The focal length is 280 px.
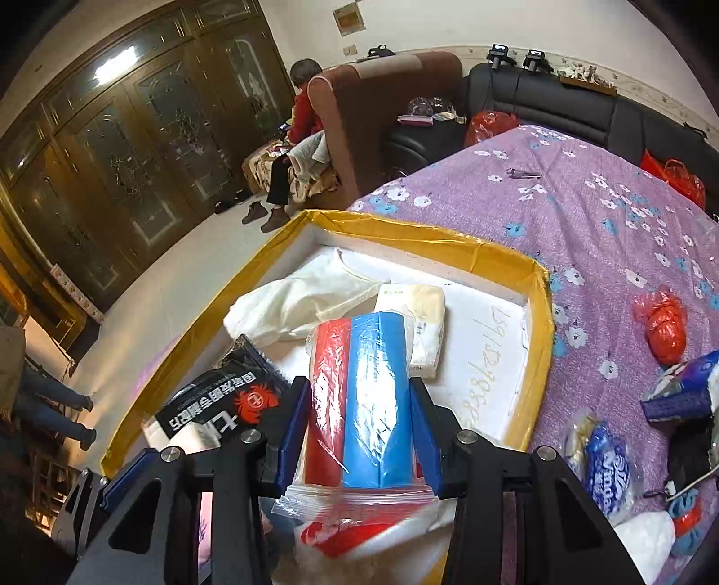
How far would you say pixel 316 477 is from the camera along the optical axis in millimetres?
96

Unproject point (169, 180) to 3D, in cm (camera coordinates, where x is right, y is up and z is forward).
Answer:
(-189.1, 133.0, 212.6)

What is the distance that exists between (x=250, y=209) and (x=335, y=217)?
228.9 centimetres

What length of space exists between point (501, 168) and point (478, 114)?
942mm

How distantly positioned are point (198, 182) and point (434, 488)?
10.409ft

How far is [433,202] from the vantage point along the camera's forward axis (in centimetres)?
29.0

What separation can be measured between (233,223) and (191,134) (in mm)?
1160

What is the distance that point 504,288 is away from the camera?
19.1 cm

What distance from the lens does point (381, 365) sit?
0.115 metres

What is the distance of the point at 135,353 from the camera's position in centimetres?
157.3

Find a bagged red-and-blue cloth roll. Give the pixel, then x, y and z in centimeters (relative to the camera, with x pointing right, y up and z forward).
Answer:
[364, 396], at (0.4, -3.4, 10.8)

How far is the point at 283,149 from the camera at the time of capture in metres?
1.792

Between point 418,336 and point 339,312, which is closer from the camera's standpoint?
point 418,336

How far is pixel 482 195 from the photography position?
286 millimetres

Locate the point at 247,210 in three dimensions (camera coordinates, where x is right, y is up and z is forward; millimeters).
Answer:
(-1001, 945, 2346)

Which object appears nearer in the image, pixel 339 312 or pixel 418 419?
pixel 418 419

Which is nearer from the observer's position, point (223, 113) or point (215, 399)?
point (215, 399)

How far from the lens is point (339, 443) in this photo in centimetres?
10.0
